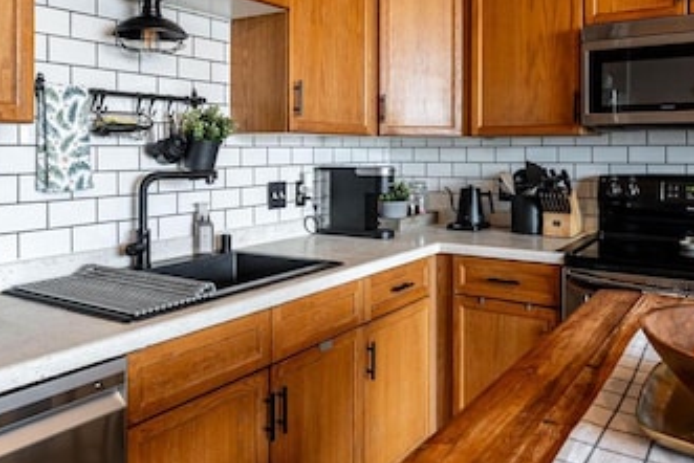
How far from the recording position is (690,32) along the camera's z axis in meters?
2.29

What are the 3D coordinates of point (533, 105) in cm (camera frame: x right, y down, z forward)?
(83, -56, 273)

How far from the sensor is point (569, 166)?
117 inches

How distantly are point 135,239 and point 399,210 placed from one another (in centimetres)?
125

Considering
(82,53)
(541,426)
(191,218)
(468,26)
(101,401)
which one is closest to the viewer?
(541,426)

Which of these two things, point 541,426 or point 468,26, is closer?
point 541,426

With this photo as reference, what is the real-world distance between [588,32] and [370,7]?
0.94m

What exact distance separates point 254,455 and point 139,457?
408 millimetres

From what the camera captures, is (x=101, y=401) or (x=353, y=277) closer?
(x=101, y=401)

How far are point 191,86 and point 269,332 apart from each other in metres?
1.02

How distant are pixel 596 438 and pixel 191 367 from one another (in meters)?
1.03

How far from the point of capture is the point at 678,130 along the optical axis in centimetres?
268

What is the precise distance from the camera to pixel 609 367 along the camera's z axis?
1063 millimetres

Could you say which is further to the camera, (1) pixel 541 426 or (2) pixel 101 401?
(2) pixel 101 401

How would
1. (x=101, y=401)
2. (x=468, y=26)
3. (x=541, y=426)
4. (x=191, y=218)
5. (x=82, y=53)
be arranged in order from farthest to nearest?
(x=468, y=26) → (x=191, y=218) → (x=82, y=53) → (x=101, y=401) → (x=541, y=426)

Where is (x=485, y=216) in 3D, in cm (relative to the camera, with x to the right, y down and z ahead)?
(70, -8, 319)

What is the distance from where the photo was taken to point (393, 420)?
250cm

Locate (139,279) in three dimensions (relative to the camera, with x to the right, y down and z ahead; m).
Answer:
(-0.58, 0.13, 1.84)

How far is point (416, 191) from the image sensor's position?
11.0 ft

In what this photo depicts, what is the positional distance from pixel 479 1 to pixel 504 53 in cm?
28

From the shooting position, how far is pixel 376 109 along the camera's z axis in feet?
9.14

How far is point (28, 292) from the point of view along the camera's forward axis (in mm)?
1705

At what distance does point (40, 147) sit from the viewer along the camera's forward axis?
6.09 ft
